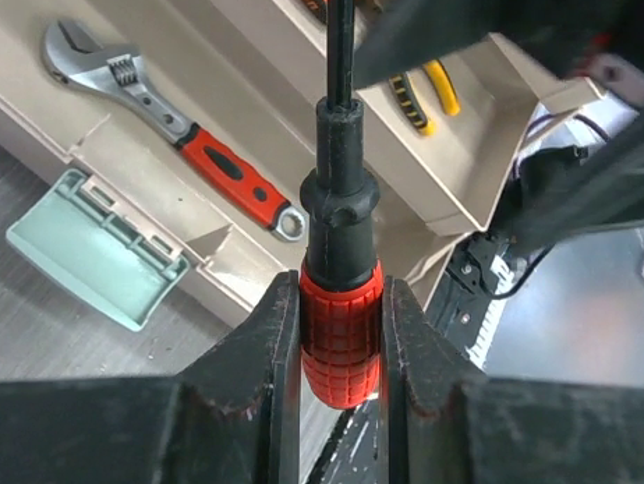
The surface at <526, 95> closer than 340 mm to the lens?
no
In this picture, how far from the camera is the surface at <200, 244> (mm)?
approximately 387 mm
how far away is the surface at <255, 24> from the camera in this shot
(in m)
approximately 0.351 m
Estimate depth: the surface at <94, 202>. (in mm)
approximately 315 mm
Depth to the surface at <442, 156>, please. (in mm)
approximately 447 mm
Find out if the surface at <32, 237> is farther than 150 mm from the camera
yes
